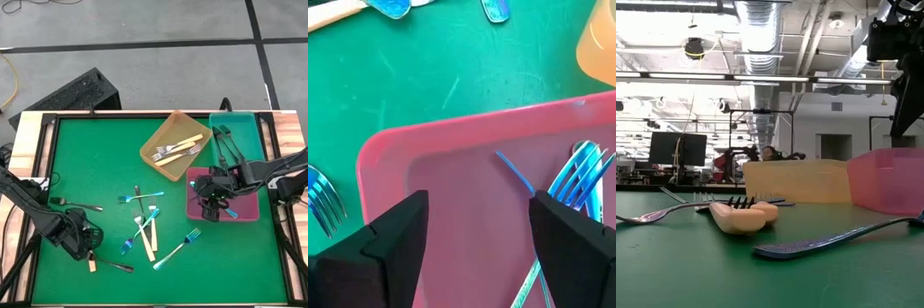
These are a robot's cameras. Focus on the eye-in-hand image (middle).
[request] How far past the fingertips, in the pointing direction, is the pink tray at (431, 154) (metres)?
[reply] roughly 0.098 m
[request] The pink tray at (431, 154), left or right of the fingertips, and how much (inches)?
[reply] left 1.1 in
